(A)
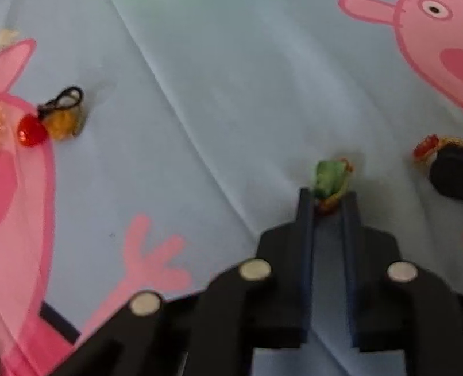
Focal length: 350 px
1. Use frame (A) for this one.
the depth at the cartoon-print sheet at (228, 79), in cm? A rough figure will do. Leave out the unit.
16
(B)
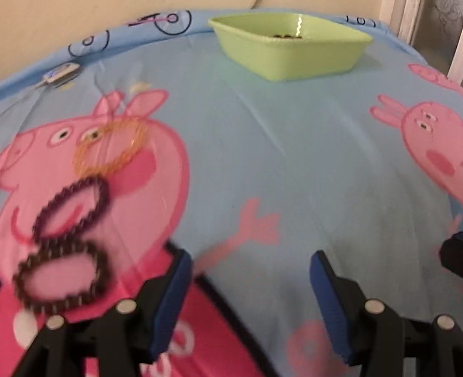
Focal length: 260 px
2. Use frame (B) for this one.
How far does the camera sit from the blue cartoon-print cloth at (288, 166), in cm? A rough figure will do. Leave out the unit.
17
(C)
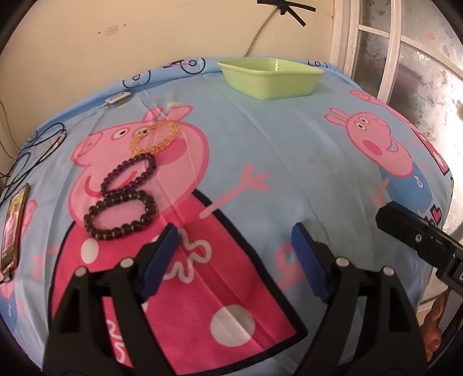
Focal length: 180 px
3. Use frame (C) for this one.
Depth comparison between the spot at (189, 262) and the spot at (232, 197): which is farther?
spot at (232, 197)
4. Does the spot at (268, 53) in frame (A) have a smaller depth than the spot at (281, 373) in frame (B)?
no
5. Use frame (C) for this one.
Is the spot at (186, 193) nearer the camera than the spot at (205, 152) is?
yes
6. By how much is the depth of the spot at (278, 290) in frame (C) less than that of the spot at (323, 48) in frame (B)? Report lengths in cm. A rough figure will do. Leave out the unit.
13
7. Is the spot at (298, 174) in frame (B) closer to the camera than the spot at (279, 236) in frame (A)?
no
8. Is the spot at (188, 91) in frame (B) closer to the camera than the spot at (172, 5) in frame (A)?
no
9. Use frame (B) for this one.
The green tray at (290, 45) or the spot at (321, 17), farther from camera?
spot at (321, 17)
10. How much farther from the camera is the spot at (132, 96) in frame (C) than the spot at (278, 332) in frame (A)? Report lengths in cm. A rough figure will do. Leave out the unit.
27
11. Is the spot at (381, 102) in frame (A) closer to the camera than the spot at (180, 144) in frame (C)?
yes
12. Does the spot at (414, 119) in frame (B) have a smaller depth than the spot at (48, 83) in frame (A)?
no
